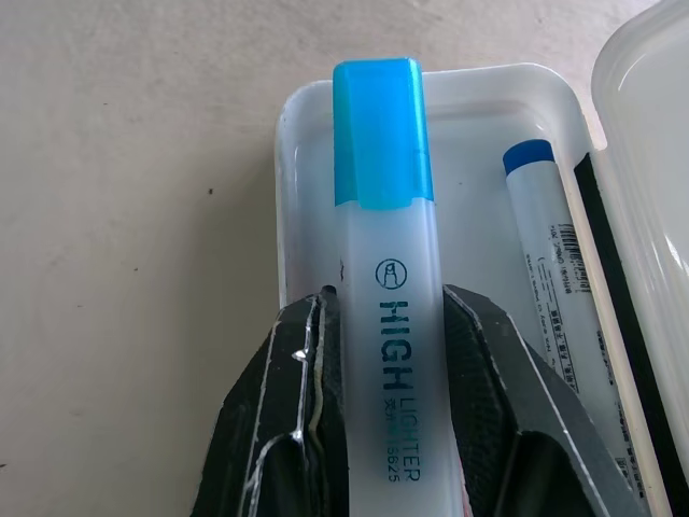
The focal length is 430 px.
The blue-capped highlighter at (378, 163) sits 9.3 centimeters from the camera.
Along the optical axis, the spot at pixel (129, 199) is offset behind the spot at pixel (365, 322) by 4.7 centimeters.
Of the spot at pixel (405, 111) and the blue cap at (529, 155), the more distant from the viewpoint is the blue cap at (529, 155).
